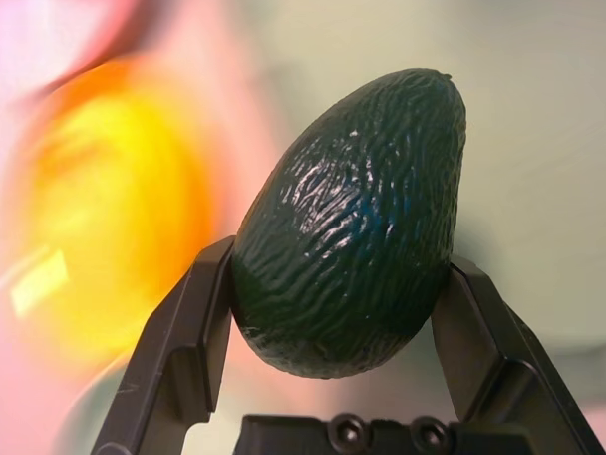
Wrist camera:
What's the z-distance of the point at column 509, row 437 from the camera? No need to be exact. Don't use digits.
Six centimetres.
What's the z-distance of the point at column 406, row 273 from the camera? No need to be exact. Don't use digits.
Nine centimetres.
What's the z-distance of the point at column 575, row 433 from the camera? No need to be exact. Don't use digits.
Seven centimetres.
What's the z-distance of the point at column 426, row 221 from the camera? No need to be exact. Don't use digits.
Nine centimetres.
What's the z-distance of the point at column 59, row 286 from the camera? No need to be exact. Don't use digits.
Twenty-eight centimetres.
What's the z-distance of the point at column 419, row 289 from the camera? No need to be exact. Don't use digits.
Ten centimetres.
